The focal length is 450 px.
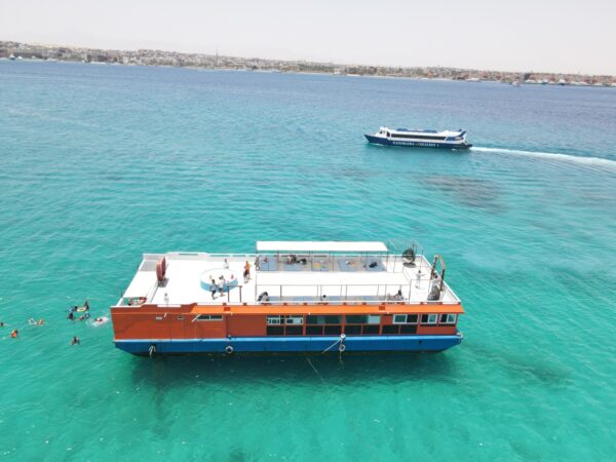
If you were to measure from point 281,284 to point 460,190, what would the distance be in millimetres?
54942

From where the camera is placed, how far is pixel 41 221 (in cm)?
5234

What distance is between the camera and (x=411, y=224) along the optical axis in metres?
58.4

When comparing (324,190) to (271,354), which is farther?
(324,190)

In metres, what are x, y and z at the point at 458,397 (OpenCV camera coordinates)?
(9.80, 10.87, 29.12)

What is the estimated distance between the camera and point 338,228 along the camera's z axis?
184ft

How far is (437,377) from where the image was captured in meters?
30.9

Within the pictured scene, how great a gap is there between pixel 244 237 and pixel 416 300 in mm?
24848

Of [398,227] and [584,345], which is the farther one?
[398,227]

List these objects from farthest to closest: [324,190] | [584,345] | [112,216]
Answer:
[324,190] → [112,216] → [584,345]

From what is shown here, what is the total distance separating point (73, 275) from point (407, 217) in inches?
1613

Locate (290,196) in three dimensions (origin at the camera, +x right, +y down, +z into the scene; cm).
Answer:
(-274, -524, 6806)

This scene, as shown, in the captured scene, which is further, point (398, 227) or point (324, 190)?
point (324, 190)

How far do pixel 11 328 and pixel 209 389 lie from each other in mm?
16632

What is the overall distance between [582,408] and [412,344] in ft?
36.7

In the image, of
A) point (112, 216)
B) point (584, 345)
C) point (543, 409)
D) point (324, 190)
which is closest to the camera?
point (543, 409)

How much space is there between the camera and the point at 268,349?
101ft

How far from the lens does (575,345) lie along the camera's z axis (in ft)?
114

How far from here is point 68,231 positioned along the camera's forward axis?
50.4 m

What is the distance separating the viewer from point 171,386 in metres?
28.6

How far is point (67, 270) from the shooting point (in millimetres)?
41875

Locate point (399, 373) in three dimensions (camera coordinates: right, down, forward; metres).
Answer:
(6.37, 9.86, 30.98)

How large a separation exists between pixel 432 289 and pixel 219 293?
15301mm
